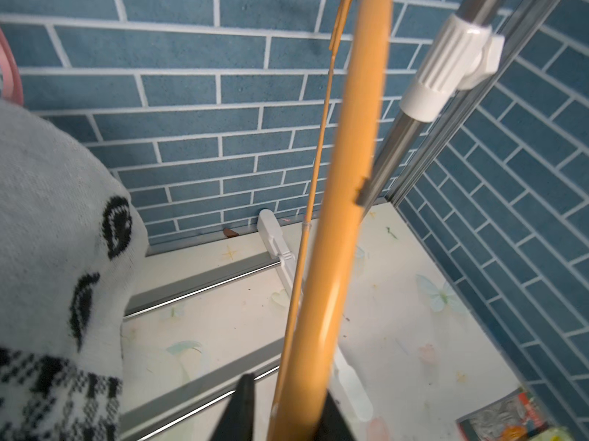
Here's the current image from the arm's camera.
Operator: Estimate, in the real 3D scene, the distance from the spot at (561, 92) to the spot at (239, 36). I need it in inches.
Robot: Around 19.4 inches, point to point.
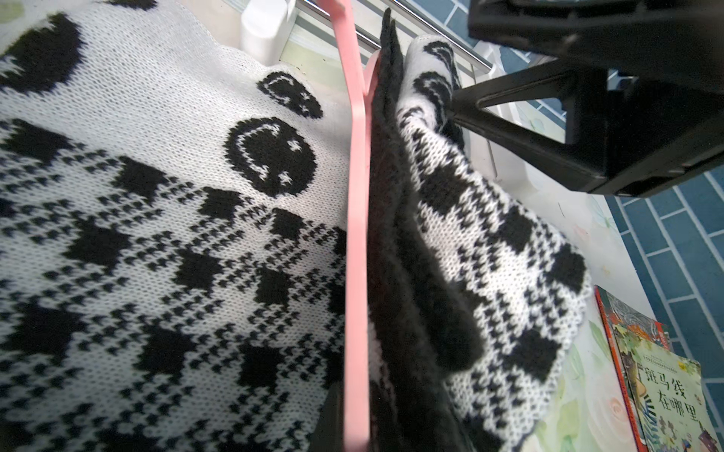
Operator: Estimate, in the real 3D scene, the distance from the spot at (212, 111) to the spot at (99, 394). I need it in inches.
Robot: Around 5.5 inches, point to point.
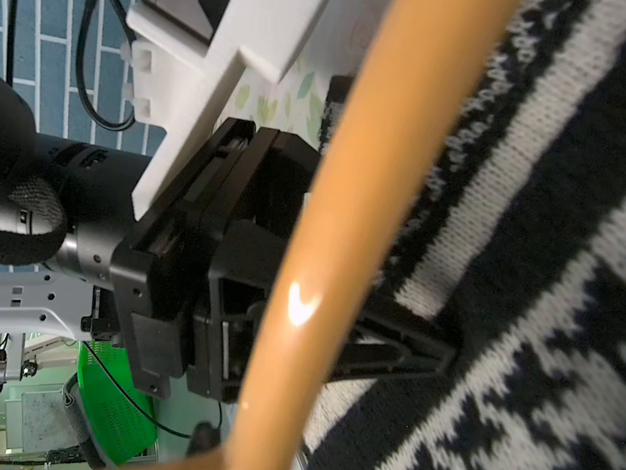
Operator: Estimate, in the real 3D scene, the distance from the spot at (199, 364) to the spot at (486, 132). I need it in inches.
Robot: Around 5.0 inches, point to point.
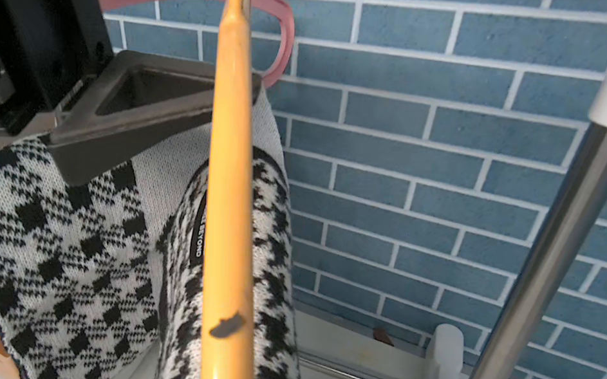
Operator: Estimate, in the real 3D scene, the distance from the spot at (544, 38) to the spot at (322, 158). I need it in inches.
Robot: Around 8.9 inches, point to point.
